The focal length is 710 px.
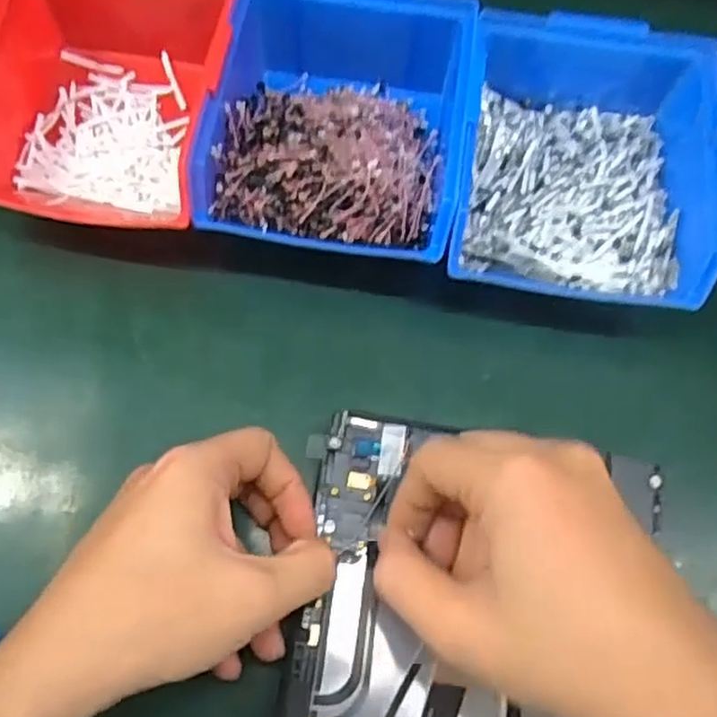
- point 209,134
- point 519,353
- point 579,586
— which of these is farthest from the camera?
point 519,353

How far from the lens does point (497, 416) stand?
1.167 ft

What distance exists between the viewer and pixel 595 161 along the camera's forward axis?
0.38 metres

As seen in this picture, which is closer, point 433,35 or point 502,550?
point 502,550

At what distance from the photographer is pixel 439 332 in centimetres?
36.9

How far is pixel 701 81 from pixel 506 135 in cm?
9.5

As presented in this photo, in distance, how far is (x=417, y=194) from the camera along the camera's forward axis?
36.0cm

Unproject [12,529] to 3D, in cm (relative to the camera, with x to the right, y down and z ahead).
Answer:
(-15.9, 7.8, 31.8)

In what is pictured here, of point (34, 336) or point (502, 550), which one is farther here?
point (34, 336)

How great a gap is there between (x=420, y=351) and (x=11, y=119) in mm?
247

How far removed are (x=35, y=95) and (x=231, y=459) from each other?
0.25 m

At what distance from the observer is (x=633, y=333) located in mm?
368

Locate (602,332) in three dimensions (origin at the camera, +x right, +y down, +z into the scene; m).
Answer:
(0.125, -0.013, 0.370)

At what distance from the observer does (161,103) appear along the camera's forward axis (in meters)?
0.39

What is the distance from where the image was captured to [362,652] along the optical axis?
290mm

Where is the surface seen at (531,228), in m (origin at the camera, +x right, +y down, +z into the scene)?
(0.089, -0.067, 0.369)

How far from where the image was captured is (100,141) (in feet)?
1.25

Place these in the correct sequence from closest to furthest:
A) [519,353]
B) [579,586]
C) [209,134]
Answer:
[579,586]
[209,134]
[519,353]

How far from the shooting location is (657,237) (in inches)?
14.19

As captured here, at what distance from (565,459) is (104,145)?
289 mm

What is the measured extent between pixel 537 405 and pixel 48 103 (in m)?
0.31

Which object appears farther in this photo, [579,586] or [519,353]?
[519,353]

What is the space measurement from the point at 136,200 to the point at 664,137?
0.28m
